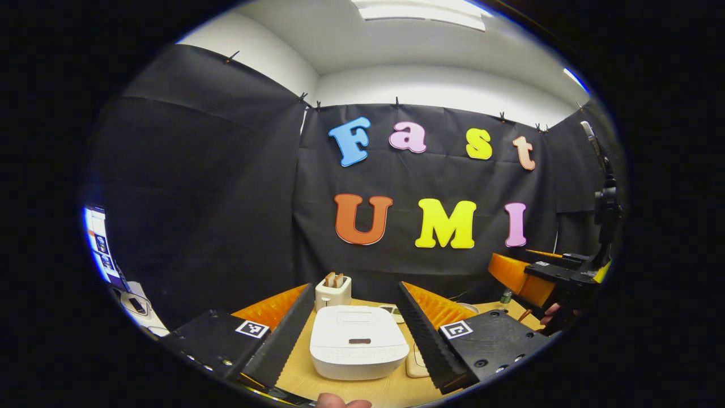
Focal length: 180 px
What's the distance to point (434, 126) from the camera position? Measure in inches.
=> 36.8 in from the camera.
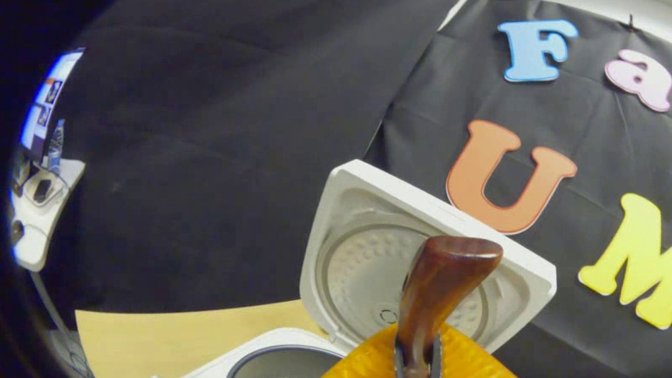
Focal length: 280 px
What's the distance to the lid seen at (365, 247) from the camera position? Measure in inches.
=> 9.3 in from the camera.
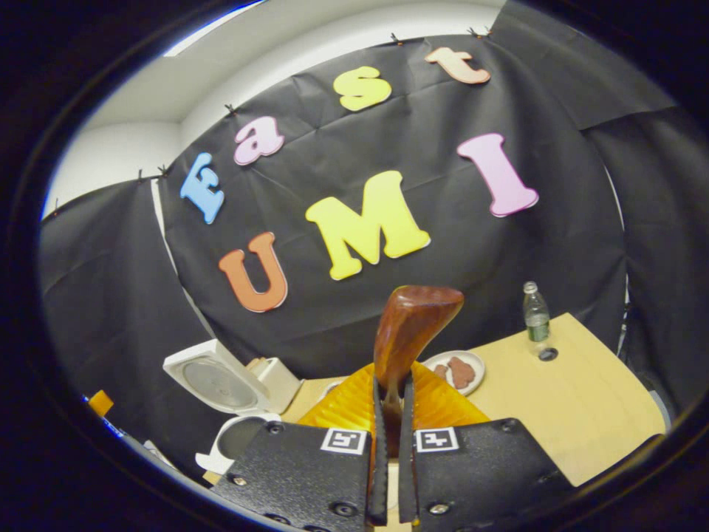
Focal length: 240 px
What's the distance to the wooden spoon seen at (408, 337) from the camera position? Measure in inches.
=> 3.7 in from the camera.
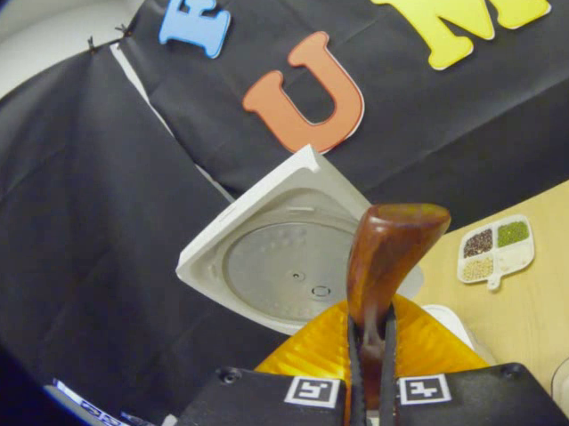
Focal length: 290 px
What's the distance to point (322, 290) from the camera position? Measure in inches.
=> 12.1 in from the camera.
